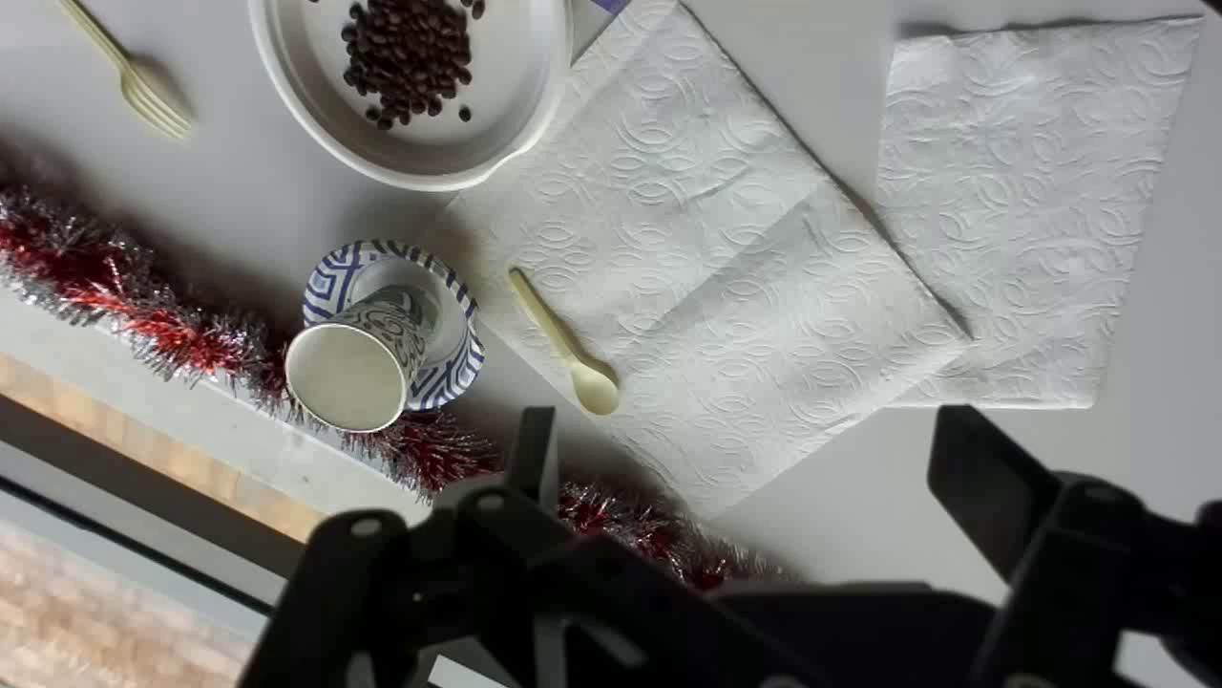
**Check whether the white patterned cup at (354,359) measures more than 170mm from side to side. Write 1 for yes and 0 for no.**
0

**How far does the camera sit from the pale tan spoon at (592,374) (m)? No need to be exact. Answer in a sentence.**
The pale tan spoon at (592,374) sits 0.59m from the camera.

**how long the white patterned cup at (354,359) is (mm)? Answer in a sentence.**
Along its longest axis, the white patterned cup at (354,359) measures 111mm.

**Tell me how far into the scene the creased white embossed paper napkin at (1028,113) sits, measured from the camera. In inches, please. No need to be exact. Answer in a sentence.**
The creased white embossed paper napkin at (1028,113) is at a depth of 18in.

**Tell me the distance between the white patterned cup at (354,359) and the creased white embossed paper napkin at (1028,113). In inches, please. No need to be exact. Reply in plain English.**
Straight-line distance, the white patterned cup at (354,359) to the creased white embossed paper napkin at (1028,113): 19in.

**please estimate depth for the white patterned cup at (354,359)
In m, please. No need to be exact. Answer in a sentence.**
From the lens, the white patterned cup at (354,359) is about 0.49m away.

